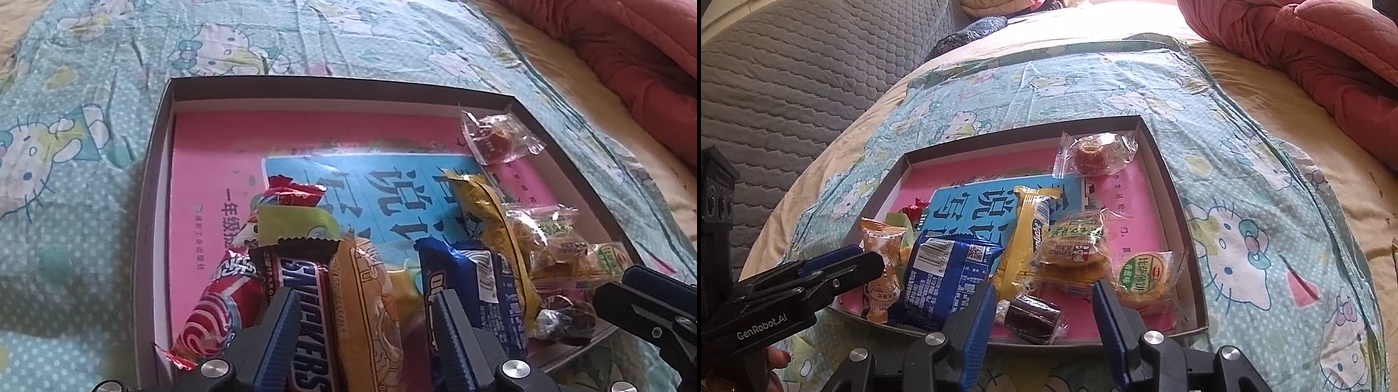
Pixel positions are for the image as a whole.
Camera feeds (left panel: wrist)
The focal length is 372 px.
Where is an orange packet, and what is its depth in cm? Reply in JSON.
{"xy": [371, 332], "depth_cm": 12.4}
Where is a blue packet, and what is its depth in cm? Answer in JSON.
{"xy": [482, 284], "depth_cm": 14.9}
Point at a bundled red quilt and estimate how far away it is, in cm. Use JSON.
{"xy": [647, 43], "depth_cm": 54.3}
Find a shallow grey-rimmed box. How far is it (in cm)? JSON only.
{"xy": [156, 211], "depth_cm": 16.3}
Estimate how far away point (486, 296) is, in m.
0.149
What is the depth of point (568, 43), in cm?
70.6
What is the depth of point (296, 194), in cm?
17.9
